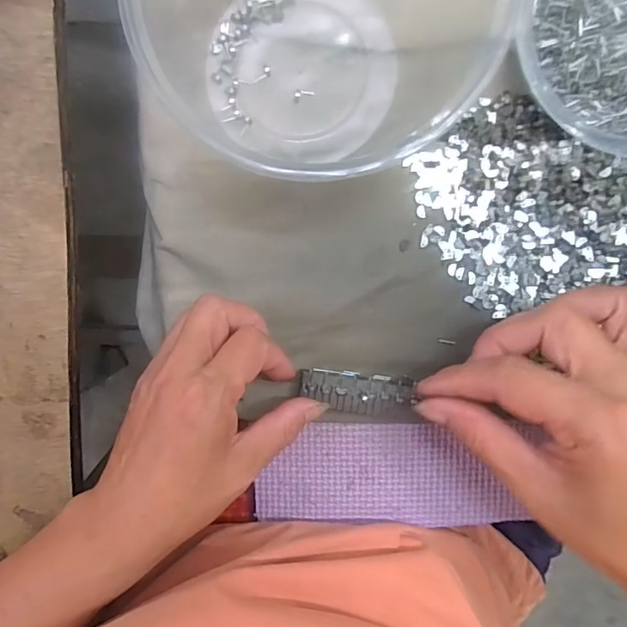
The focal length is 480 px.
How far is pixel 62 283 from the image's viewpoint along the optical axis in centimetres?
22.3

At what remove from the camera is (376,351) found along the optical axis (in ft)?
0.892

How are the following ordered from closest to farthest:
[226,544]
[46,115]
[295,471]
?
[46,115], [226,544], [295,471]

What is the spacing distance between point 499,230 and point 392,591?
0.193 metres

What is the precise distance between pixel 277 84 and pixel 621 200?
0.184m

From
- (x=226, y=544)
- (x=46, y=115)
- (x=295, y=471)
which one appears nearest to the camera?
(x=46, y=115)

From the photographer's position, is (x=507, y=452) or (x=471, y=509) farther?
(x=471, y=509)

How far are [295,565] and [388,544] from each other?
0.058m

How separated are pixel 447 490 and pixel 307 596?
0.103 metres

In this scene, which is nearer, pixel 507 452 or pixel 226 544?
pixel 507 452

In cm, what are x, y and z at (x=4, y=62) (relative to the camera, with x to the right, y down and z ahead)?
(-14.5, -11.7, 21.0)

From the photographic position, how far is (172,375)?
0.699 ft

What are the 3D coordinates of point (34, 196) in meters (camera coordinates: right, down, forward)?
(-0.136, -0.057, 0.218)

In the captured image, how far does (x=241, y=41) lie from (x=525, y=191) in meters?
0.164

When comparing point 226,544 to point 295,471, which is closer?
point 226,544

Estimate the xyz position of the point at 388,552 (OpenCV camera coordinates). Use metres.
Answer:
(0.037, 0.127, 0.263)

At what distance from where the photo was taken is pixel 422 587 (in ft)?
0.845

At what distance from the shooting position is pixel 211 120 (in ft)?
0.815

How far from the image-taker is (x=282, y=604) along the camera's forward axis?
0.217m

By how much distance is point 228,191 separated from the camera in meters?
0.253

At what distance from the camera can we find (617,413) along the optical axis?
191 millimetres

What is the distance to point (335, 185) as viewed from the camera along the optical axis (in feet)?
0.845

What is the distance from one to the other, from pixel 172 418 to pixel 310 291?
10.1 centimetres
